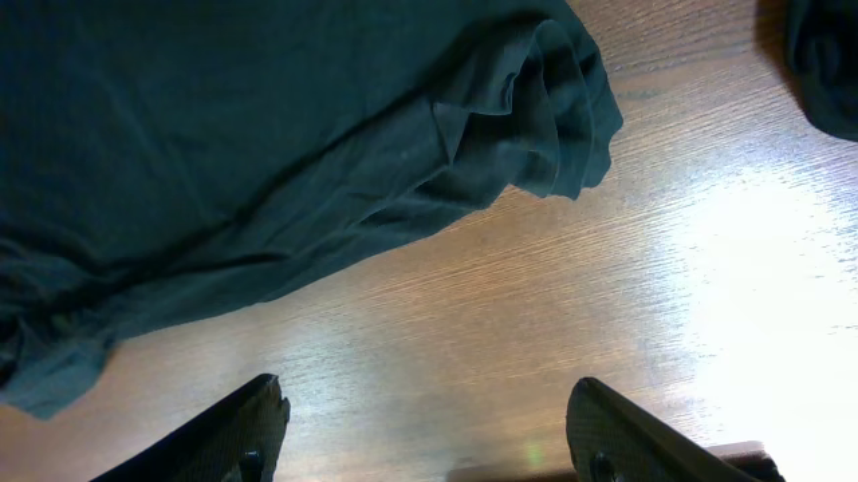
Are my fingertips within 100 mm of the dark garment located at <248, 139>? No.
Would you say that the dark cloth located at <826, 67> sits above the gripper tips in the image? Yes.
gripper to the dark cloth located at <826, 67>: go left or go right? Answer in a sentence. Horizontally, the dark cloth located at <826, 67> is offset from the gripper to the right.
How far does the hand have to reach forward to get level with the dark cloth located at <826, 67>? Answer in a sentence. Along the gripper's pointing direction, the dark cloth located at <826, 67> lies ahead of the fingertips by 162 mm.
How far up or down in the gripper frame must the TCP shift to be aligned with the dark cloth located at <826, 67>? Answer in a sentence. In the eye-in-hand camera, the up/down gap between the gripper's aim and the dark cloth located at <826, 67> is 60 mm up.
